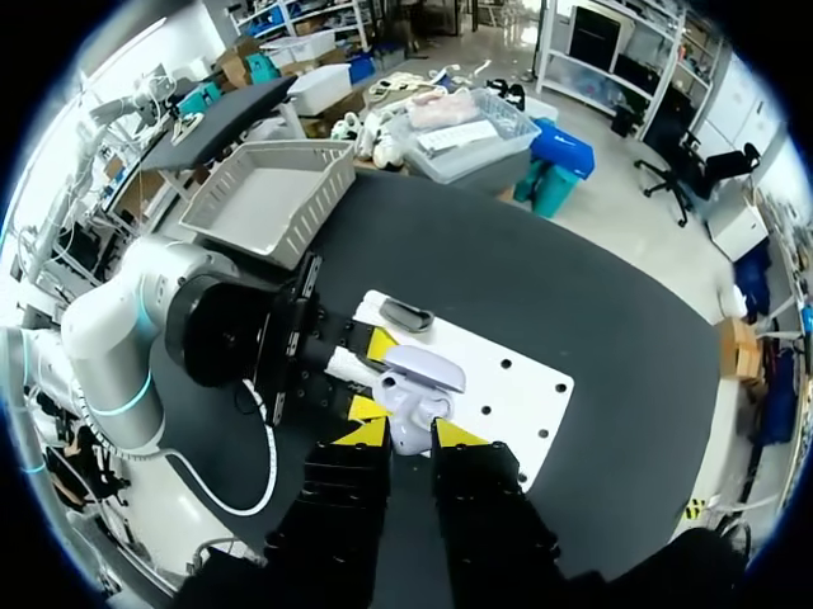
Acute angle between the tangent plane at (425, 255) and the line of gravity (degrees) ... 90
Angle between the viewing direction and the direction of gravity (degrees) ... 22
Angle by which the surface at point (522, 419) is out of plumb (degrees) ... 90
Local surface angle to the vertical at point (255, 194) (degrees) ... 89
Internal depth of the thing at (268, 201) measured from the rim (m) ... 0.08
